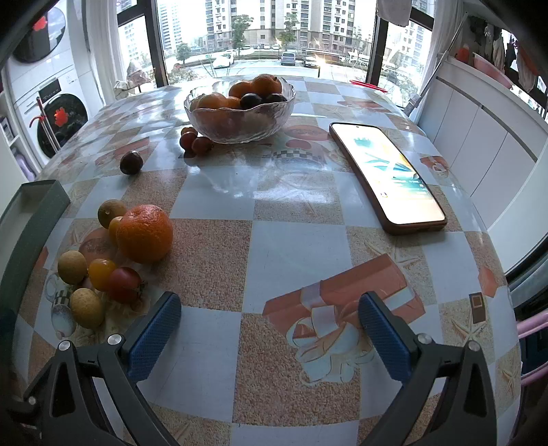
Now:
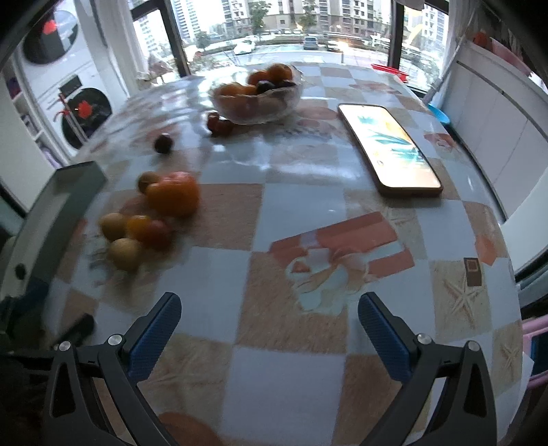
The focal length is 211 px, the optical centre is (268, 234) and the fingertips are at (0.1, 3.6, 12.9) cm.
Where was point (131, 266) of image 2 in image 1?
[95, 323]
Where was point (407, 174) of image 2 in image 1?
[413, 207]
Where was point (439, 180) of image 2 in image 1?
[443, 211]
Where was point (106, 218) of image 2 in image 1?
[66, 256]
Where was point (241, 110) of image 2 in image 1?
[223, 126]
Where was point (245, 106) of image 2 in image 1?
[227, 121]
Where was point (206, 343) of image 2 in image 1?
[198, 420]
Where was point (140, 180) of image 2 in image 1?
[102, 211]
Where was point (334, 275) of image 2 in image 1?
[343, 336]
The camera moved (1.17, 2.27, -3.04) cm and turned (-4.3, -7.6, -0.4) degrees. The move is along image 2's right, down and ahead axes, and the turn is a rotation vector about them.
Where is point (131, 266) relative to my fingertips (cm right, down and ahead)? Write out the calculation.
Match in image 1: (95, 323)
Lens distortion: too large to triangulate
Depth by eye: about 13.7 cm
Right of the camera: about -10.6 cm
Down from the camera: about 2.5 cm
Offset = (right, down, depth) - fingertips = (-10.6, 2.5, 13.7) - (0.1, 3.6, 12.9) = (-10.7, -1.1, 0.8) cm
Is that point where the fingertips would close? no
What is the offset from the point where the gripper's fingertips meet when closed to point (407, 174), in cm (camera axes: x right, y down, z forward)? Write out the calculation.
Match in image 1: (413, 207)
Lens distortion: significant, but it mostly cancels in the depth
Without the rotation = (413, 207) rotated by (4.3, 7.6, 0.4) degrees = (461, 188)
Disparity in x = 461 - 407 = 54 px
Pixels from centre = 461 - 268 = 193 px
Depth = (focal length * move right - pixels from centre * move ahead) / disparity = (211 * 1.17 - 193 * (-3.04)) / 54 = (246.87 - (-586.72)) / 54 = 833.59 / 54 = 15.4 cm
Right of the camera: about 12.5 cm
Down from the camera: about -5.4 cm
Offset = (right, down, depth) - fingertips = (12.5, -5.4, 15.4) - (0.1, 3.6, 12.9) = (12.4, -9.0, 2.5) cm
Is that point where the fingertips would close? no
